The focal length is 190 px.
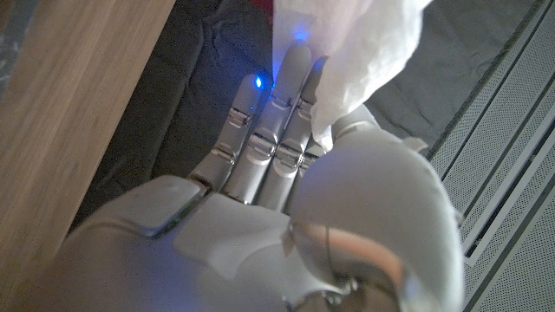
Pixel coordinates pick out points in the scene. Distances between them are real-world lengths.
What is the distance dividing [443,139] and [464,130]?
29.50 inches

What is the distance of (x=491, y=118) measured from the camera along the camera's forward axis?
1155 mm

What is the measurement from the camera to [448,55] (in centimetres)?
57.6

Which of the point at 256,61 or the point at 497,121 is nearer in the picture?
the point at 256,61

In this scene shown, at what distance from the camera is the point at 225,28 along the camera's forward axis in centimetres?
40.5

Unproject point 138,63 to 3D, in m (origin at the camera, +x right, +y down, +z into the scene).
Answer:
(-0.263, -0.169, 0.356)

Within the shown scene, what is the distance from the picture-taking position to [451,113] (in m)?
0.648

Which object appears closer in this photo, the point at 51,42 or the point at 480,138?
the point at 51,42

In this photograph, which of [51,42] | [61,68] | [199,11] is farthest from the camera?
[199,11]

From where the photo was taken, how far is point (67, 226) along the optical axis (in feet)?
1.316

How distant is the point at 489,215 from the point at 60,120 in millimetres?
1642

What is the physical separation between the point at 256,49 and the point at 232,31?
0.057m

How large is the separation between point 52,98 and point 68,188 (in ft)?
0.650

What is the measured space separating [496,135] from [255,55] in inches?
58.22

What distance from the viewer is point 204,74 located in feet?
1.368

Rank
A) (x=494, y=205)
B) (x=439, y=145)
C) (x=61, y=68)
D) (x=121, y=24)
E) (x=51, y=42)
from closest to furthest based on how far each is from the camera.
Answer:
(x=51, y=42) < (x=61, y=68) < (x=121, y=24) < (x=439, y=145) < (x=494, y=205)

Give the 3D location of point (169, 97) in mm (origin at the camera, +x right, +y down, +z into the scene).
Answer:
(-237, -129, 411)

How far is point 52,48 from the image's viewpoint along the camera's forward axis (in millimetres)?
186

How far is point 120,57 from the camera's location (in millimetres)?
296

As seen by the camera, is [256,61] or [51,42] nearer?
[51,42]

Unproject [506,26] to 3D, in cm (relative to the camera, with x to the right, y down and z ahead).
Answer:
(69.7, -39.1, 59.7)

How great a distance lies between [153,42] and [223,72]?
13.4cm

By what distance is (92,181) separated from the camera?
41.1cm
